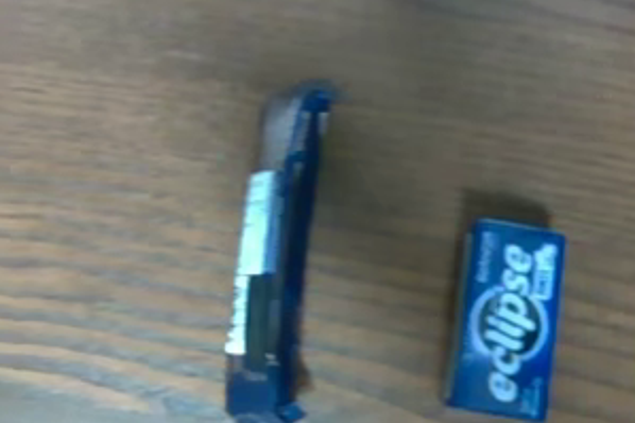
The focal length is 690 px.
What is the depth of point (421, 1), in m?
0.318
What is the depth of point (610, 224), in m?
0.306
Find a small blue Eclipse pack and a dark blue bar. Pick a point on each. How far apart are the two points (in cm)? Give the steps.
Small blue Eclipse pack: at (506, 324), depth ≈ 27.3 cm
Dark blue bar: at (285, 251), depth ≈ 27.1 cm
Offset across the image ≈ 9.2 cm
Depth offset = 27.3 − 27.1 = 0.2 cm
Total distance = √(offset across the image² + depth offset²) = √(9.2² + 0.2²) = 9.2 cm
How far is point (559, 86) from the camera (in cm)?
31.5
